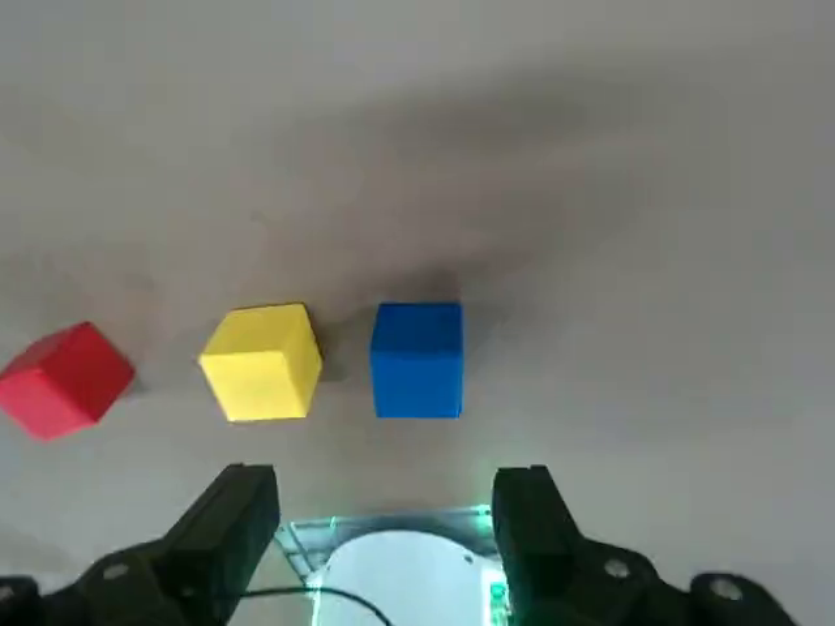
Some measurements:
**Locate the red cube at (59, 385) first; is the blue cube at (419, 338) on its left or right side in the image?**
right

**Is the width of the blue cube at (419, 338) greater than 30 millimetres?**
yes

**Quick check: is the yellow cube at (258, 359) too wide for fingers that open to 100 millimetres?**
no

